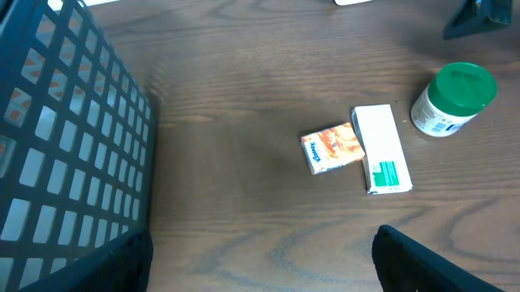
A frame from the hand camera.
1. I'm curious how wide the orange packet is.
About 7.2 cm, judging by the image.
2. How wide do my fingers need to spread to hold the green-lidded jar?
My estimate is 6.3 cm.
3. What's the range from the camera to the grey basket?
Estimated at 23.8 cm.
